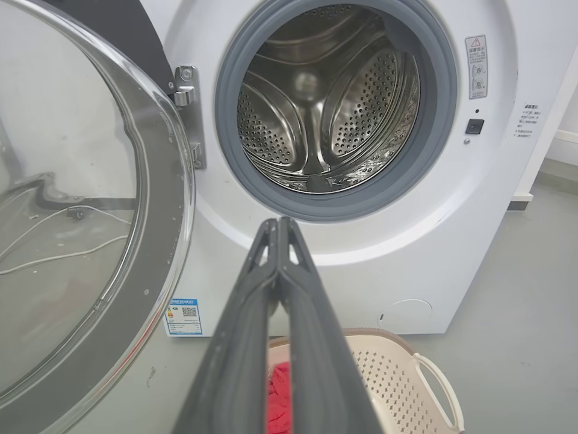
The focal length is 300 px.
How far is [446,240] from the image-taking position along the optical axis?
1.710ft

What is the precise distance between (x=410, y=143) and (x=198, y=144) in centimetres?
33.0

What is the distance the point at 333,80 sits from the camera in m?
0.75

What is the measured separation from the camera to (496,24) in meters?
0.36

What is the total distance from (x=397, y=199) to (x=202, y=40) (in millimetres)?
375

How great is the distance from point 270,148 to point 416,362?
0.60 meters

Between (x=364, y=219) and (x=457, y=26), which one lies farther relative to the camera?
(x=364, y=219)

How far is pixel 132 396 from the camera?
1.825ft

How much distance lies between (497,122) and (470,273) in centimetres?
29.2

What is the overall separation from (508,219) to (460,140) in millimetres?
927

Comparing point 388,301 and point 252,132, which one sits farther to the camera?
point 252,132

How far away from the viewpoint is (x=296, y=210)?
0.50 m

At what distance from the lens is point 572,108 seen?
55.76 inches

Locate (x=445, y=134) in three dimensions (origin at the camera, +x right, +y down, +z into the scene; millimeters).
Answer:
(236, -124, 439)

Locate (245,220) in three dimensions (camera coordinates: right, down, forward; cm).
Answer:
(-7.4, 0.5, 50.0)

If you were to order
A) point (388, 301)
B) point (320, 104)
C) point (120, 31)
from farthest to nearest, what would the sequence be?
point (320, 104)
point (388, 301)
point (120, 31)

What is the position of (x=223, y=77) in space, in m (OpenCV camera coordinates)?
(-0.087, -0.186, 0.385)

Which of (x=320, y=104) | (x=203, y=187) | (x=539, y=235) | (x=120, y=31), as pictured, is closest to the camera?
(x=120, y=31)

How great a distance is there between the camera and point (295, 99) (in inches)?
30.01

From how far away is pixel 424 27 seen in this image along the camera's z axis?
36.0 cm

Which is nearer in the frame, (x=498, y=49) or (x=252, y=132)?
(x=498, y=49)

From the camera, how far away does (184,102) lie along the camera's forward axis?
1.212ft

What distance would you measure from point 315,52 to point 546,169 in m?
1.45
